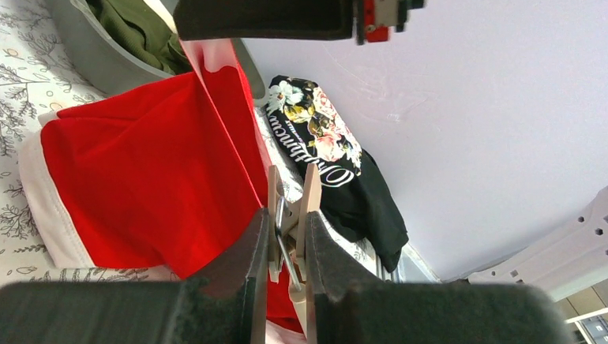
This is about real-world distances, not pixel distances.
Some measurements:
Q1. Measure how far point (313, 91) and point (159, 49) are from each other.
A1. Roughly 10.2 inches.

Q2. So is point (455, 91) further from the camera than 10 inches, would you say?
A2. Yes.

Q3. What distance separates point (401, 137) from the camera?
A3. It's 26.8 inches away.

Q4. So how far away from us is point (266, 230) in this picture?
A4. Depth: 4.6 inches.

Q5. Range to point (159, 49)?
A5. Close to 16.3 inches.

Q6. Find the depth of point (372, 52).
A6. I'd say 23.9 inches.

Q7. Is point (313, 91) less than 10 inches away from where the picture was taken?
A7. No.

